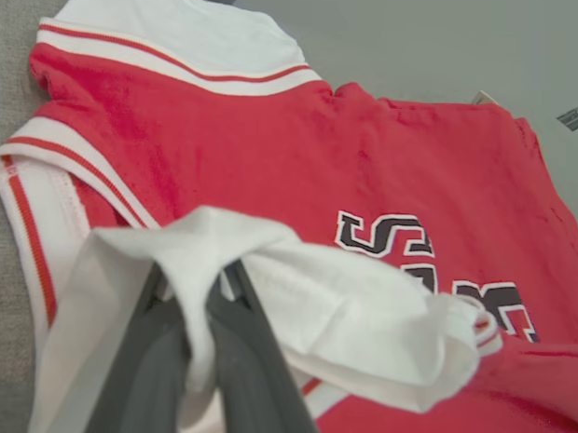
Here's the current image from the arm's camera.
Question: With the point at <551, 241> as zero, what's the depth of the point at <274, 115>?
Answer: roughly -11.4 centimeters

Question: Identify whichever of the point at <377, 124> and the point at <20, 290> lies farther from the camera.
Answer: the point at <377, 124>

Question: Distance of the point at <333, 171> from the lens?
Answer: roughly 25.8 centimeters

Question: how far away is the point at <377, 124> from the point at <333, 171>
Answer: roughly 5.6 centimeters

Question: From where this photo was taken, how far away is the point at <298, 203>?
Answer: roughly 23.1 centimeters

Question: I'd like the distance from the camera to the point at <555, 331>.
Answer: roughly 32.3 centimeters

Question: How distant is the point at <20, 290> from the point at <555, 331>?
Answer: roughly 31.1 centimeters

